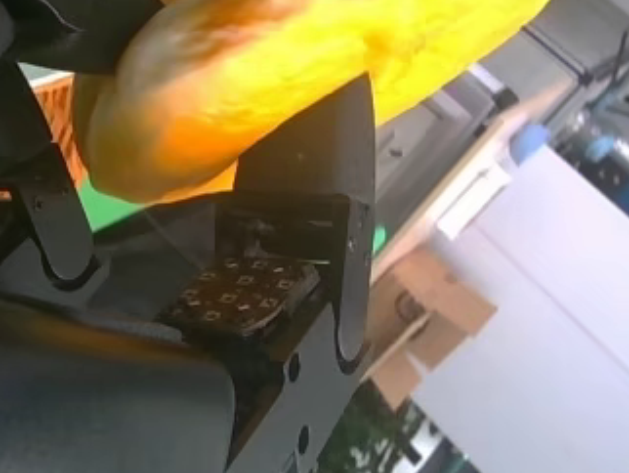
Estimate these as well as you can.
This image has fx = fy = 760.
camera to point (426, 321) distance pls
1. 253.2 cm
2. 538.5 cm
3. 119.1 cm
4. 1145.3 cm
1

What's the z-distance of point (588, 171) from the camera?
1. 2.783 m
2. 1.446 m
1

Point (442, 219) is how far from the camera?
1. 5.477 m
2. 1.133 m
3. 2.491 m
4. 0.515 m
3

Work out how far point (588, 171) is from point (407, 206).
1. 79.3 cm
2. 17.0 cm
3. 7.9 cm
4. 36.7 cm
1

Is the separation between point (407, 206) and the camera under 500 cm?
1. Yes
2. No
1

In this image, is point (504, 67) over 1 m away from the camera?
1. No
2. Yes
2

